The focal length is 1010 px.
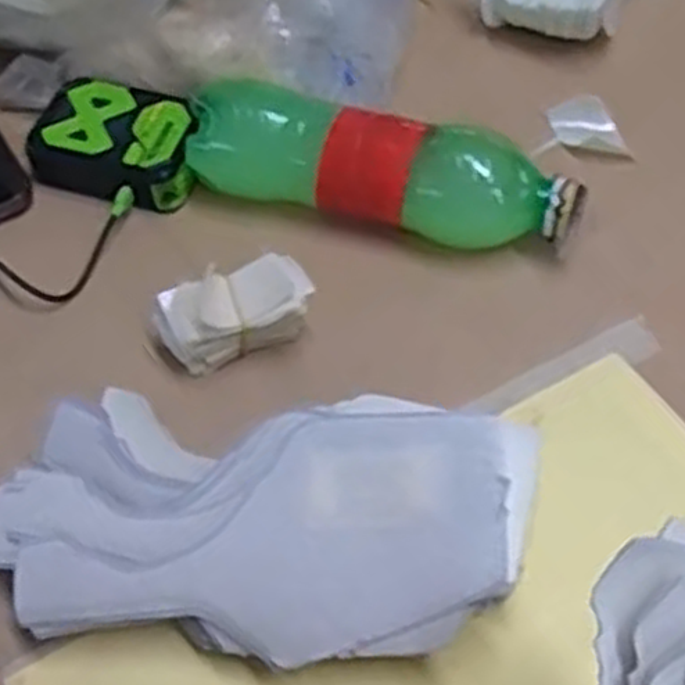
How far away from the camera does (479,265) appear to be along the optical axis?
51.9 cm

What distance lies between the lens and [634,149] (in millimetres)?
568

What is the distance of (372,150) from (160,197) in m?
0.122

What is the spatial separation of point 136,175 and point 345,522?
249 mm

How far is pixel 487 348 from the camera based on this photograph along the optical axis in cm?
49.5

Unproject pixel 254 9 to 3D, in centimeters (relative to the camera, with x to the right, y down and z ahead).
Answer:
(-4.7, -17.8, 55.7)

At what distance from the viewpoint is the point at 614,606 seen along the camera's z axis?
10.93 inches

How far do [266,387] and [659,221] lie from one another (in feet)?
0.742

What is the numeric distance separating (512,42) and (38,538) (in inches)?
16.21

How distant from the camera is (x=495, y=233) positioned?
1.704 feet

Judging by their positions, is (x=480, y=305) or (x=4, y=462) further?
(x=480, y=305)

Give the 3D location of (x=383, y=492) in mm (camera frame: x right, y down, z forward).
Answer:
(16, 58, 385)

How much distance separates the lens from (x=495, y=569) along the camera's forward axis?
0.374 meters

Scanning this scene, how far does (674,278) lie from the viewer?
1.687 feet

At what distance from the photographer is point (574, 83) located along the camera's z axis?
60.9cm

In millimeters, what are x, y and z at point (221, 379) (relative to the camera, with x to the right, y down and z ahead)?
(-59, 19, 494)

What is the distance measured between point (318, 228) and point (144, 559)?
0.686 feet

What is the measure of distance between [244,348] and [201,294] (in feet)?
0.107

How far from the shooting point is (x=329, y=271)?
1.714 ft
